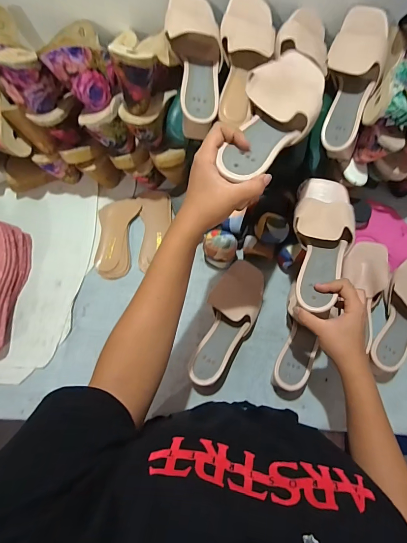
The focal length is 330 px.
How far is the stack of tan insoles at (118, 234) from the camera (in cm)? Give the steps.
Endpoints: (123, 199), (107, 279)
True size ≈ 16.2 cm
Size in the image = √((123 - 107)² + (279 - 199)²) = 82 px
Distance = focal length · true size / size in the image = 330 · 16.2 / 82 = 65.2 cm
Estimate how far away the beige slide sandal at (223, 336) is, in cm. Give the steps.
Endpoints: (249, 262), (201, 393)
True size ≈ 24.9 cm
Size in the image = √((249 - 201)² + (393 - 262)²) = 140 px
Distance = focal length · true size / size in the image = 330 · 24.9 / 140 = 58.7 cm
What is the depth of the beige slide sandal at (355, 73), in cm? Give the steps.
Endpoints: (377, 7), (328, 156)
True size ≈ 26.3 cm
Size in the image = √((377 - 328)² + (156 - 7)²) = 157 px
Distance = focal length · true size / size in the image = 330 · 26.3 / 157 = 55.3 cm
